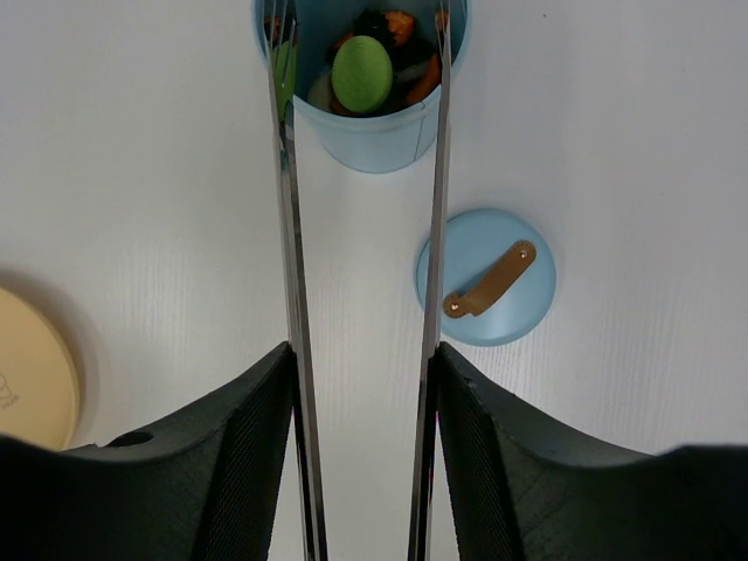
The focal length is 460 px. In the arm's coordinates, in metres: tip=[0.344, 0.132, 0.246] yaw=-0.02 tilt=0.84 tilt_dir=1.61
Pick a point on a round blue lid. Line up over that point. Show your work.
Round blue lid: pixel (489, 281)
Going straight down, the gripper lands at: (383, 298)
Error right in the image ≈ 0.080 m
Error up in the image ≈ 0.017 m
Image right, in the arm's axes = (cos(yaw), sin(yaw)) = (cos(-0.02), sin(-0.02)) = (1.000, -0.020)
Image up, in the arm's axes = (-sin(yaw), cos(yaw)) = (0.020, 1.000)
Move = error right * image right + error up * image up = 0.080 * (1.000, -0.020) + 0.017 * (0.020, 1.000) = (0.080, 0.015) m
Target = tip + move = (0.344, 0.132) + (0.080, 0.015) = (0.424, 0.147) m
Distance to move = sqrt(0.080^2 + 0.015^2) = 0.081 m
Lined up already (within 0.02 m)? 0.081 >= 0.02, so no
